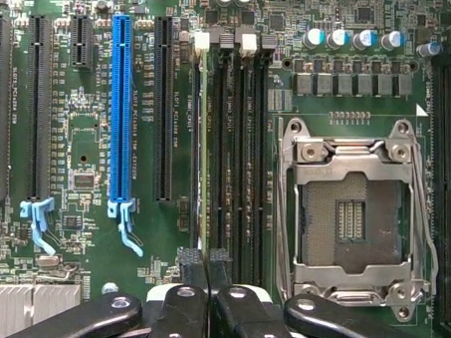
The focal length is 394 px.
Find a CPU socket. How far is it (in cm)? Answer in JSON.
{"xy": [350, 214], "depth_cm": 19.6}
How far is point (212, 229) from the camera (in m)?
0.194
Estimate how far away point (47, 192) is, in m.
0.191
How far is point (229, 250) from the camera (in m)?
0.194
